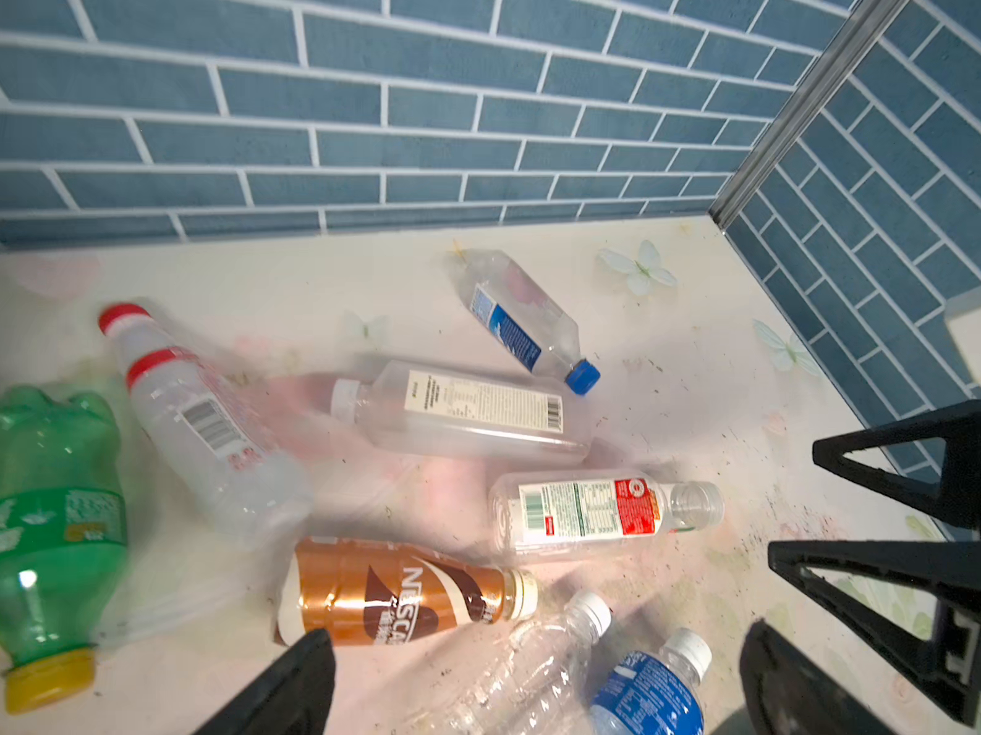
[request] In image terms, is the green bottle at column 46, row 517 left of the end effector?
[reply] yes
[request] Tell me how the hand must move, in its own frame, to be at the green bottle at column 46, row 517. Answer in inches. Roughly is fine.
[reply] In the end effector's own frame, reaching the green bottle at column 46, row 517 takes a move of 10 in left, 2 in down and 4 in forward.
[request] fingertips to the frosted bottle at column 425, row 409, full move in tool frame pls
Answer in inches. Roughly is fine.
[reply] Shift 3 in left, 2 in down and 9 in forward.
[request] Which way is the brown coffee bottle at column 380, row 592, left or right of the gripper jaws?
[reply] Left, as far as I can tell.
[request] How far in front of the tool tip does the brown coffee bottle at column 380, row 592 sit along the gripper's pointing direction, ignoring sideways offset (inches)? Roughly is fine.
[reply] I'd say 5 in.
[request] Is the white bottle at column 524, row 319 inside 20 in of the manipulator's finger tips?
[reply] yes
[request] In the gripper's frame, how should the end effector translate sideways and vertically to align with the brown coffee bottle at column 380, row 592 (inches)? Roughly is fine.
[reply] It's 4 in left and 5 in down.
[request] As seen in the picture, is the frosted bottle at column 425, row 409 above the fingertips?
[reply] Yes.
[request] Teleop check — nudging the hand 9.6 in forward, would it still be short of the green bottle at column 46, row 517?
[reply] no
